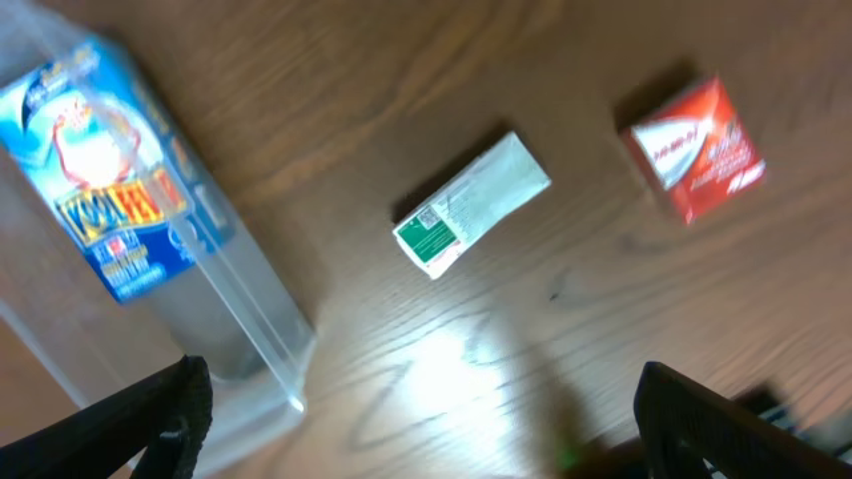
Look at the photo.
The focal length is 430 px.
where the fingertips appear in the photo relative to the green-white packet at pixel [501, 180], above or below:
below
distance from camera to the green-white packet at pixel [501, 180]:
12.9 inches
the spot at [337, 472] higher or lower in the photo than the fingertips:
lower
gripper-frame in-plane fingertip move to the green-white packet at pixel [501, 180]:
2.3 inches right / 1.0 inches down
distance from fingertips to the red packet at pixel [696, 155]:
12.6 inches
